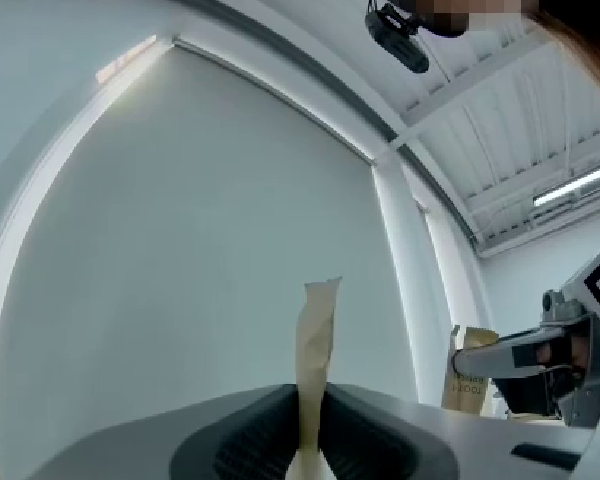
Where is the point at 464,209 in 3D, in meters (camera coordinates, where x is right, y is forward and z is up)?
(2.266, 2.650, 0.498)

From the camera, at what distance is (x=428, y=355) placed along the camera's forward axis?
1.003 meters

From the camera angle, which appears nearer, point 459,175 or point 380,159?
point 380,159

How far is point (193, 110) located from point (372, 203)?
120.3 centimetres

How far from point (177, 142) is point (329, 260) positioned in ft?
2.396

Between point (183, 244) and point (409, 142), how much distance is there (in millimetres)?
2020

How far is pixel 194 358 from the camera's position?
1.459ft

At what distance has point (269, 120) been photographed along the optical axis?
1.127 m

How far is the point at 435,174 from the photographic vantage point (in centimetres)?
214.0

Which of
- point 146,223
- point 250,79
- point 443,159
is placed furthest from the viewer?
point 443,159

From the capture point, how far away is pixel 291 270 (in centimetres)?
76.4

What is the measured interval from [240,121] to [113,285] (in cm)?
85.9

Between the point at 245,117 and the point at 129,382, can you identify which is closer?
the point at 129,382

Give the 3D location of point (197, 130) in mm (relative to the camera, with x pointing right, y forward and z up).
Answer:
(-384, 780, 425)

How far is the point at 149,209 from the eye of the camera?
54.3 cm

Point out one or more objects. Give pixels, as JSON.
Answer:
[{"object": "tan paper strip", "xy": [316, 346]}]

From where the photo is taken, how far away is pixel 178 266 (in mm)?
529

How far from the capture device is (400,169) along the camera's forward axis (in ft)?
5.795
